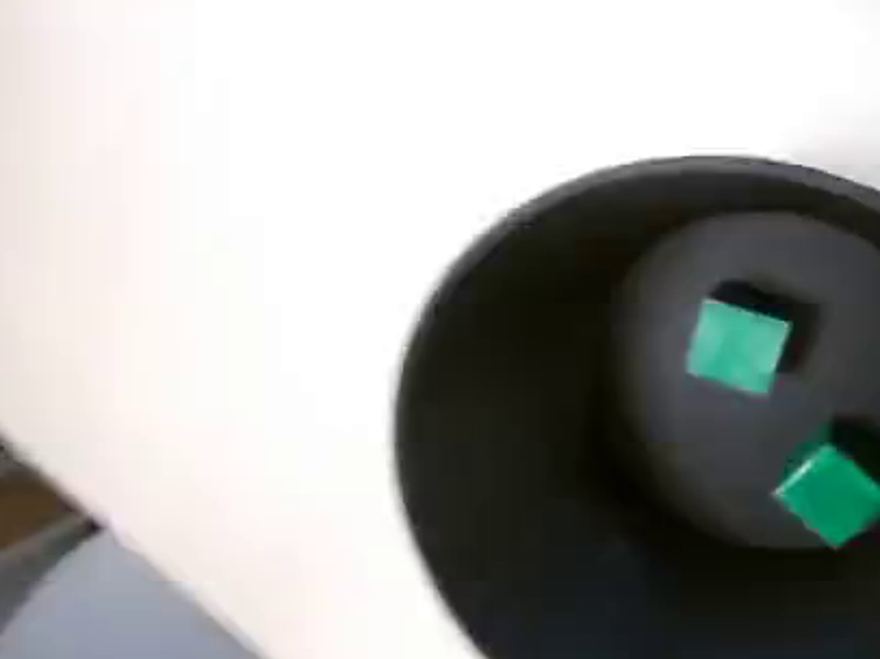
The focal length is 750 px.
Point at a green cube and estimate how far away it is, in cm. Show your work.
Position in the image: (833, 497)
Edge pixels: (799, 464), (866, 525)
Span in pixels = sqrt((866 - 799)**2 + (525 - 464)**2) = 91 px
Physical span ~ 2.3 cm
Distance = focal length * physical span / span in pixels = 750 * 2.3 / 91 = 19.0 cm
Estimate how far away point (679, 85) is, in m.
0.182
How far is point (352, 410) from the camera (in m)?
0.262
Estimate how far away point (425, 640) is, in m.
0.294
